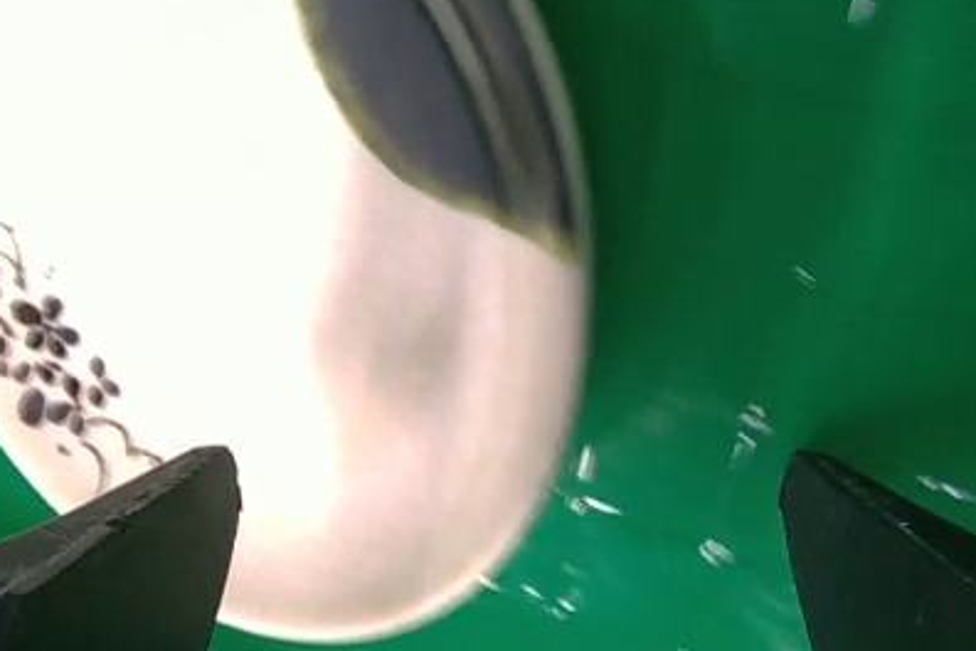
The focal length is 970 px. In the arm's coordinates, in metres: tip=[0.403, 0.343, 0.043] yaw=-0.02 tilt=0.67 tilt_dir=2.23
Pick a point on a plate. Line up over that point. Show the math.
Plate: pixel (126, 186)
Spot straight below the gripper: (505, 472)
Gap right in the image ≈ -0.084 m
Gap up in the image ≈ 0.035 m
Image right, in the arm's axes = (cos(yaw), sin(yaw)) = (cos(-0.02), sin(-0.02)) = (1.000, -0.020)
Image up, in the arm's axes = (-sin(yaw), cos(yaw)) = (0.020, 1.000)
Move = gap right × image right + gap up × image up = -0.084 × (1.000, -0.020) + 0.035 × (0.020, 1.000) = (-0.083, 0.037) m
Goal = tip + move = (0.403, 0.343) + (-0.083, 0.037) = (0.320, 0.380) m
Distance to move = √((-0.083)² + 0.037²) = 0.091 m
Already lined up (within 0.02 m)? 0.091 ≥ 0.02, so no
